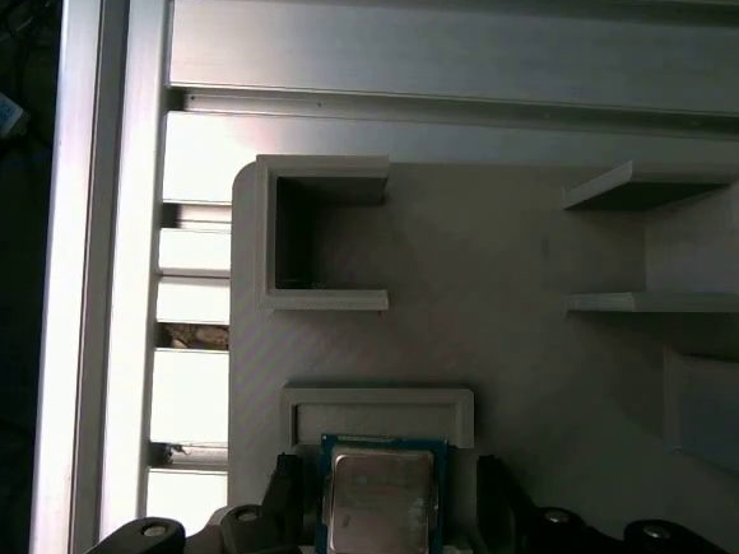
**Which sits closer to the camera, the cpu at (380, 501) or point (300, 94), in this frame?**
The cpu at (380, 501)

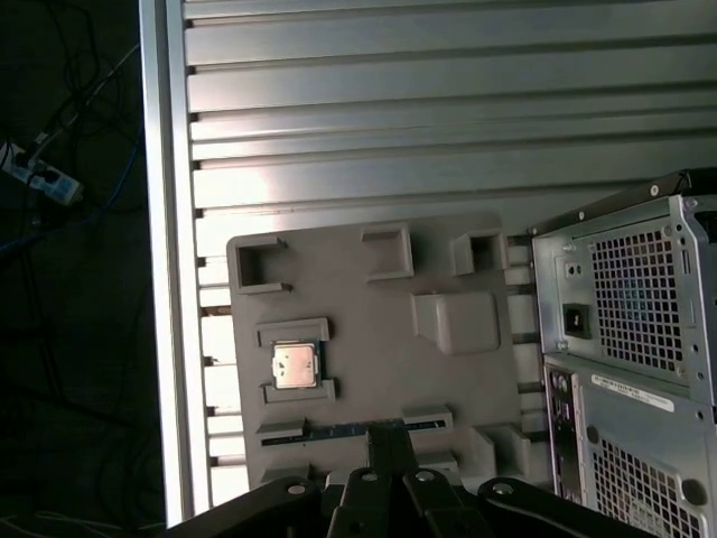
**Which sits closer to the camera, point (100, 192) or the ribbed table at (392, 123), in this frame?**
The ribbed table at (392, 123)

